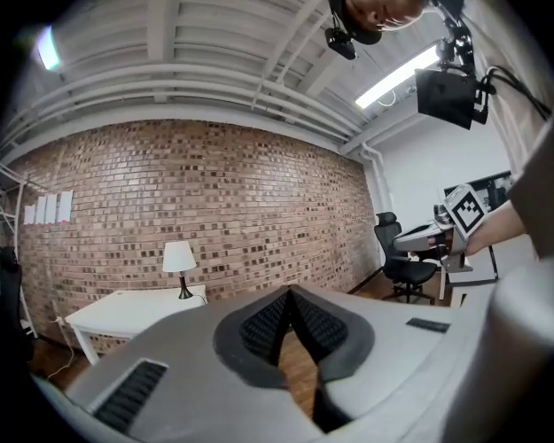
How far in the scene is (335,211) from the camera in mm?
1718

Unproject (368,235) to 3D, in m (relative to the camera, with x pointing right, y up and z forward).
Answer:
(1.562, -0.241, 2.021)

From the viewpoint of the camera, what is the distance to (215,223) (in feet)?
3.466

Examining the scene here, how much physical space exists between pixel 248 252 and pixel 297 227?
57.4 cm

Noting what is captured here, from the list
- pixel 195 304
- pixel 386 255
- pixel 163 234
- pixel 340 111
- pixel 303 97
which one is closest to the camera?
pixel 195 304

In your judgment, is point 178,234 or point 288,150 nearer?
point 178,234

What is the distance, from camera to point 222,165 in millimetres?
1136

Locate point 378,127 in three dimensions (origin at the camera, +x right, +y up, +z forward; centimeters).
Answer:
(142.6, 134.6, 137.1)

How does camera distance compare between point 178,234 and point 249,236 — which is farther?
point 249,236

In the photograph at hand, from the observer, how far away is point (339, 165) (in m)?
1.937

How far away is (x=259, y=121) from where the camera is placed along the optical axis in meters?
1.374

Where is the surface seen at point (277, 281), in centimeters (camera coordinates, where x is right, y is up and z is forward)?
(-0.2, -57.1, 121.5)

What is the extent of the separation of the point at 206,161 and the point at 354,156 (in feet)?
8.026

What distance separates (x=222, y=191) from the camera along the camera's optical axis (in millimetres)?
1113

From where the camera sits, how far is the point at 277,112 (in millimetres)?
1270

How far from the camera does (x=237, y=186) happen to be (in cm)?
118.2

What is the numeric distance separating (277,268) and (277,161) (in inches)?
44.37

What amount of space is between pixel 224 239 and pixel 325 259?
115.1 centimetres

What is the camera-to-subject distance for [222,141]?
1.162 metres

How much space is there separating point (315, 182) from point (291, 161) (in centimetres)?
40.4

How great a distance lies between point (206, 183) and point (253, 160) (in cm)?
53.0

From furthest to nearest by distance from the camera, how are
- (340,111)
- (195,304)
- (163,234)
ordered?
(340,111) > (163,234) > (195,304)
